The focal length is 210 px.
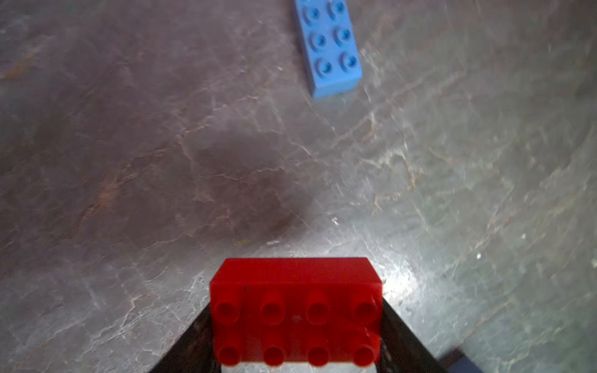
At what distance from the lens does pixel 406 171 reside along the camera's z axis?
0.156m

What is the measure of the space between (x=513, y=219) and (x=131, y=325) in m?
0.291

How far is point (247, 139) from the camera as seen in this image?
5.95 inches

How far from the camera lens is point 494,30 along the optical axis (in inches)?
6.24

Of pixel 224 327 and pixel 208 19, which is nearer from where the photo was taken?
pixel 224 327

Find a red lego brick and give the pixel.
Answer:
[296, 310]

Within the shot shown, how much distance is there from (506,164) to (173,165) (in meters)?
0.248

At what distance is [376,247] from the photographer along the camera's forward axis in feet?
0.511

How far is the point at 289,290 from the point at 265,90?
12.6 centimetres

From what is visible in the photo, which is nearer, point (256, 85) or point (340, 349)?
point (340, 349)

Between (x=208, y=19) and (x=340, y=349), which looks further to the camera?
(x=208, y=19)

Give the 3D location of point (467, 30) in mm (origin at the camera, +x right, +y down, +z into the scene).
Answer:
(129, -109, 158)

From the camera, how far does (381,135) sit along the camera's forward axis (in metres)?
0.155

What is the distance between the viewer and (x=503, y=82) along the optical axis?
15.9cm

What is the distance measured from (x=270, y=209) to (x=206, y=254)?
2.15 inches

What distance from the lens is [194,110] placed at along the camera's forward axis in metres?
0.149

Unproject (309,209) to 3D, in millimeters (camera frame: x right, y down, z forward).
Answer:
(10, 17, 153)

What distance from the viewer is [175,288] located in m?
0.150
